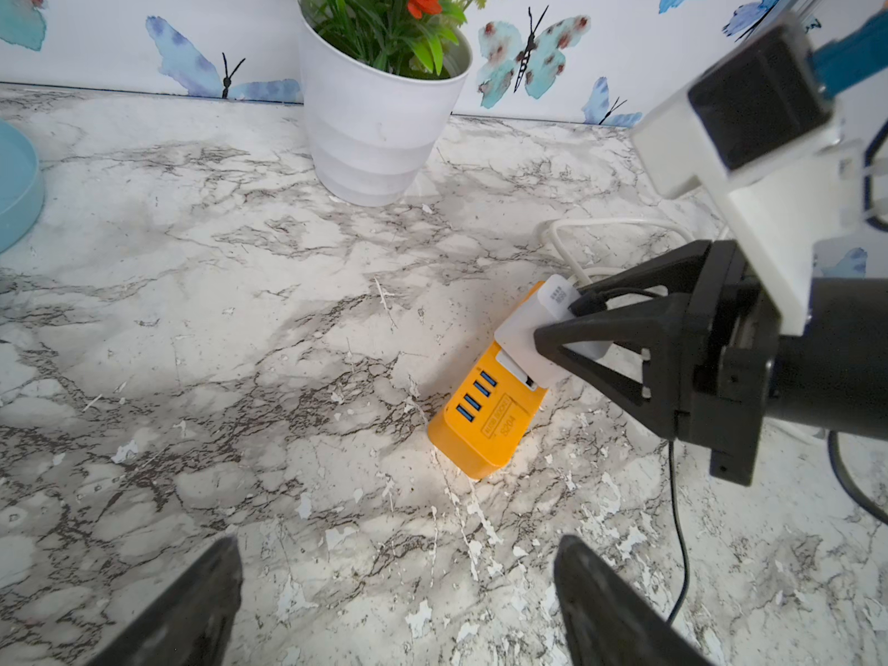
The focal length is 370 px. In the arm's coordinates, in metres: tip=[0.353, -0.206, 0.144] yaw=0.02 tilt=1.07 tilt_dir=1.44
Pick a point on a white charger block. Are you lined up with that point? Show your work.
White charger block: at (544, 308)
Spot straight below the gripper: (326, 577)
Offset right in the picture ≈ 0.099 m
Offset up in the picture ≈ 0.121 m
Picture right, in the arm's axes = (cos(yaw), sin(yaw)) = (cos(0.02), sin(0.02)) = (1.000, 0.020)
Picture up, in the arm's axes = (-sin(yaw), cos(yaw)) = (-0.020, 1.000)
Move = offset right · picture right + offset up · picture up = 0.099 · (1.000, 0.020) + 0.121 · (-0.020, 1.000) = (0.097, 0.123) m
Target = tip + move = (0.353, -0.206) + (0.097, 0.123) = (0.450, -0.083) m
Length of the move = √(0.097² + 0.123²) = 0.157 m
Lined up (within 0.02 m)? 0.157 ≥ 0.02, so no
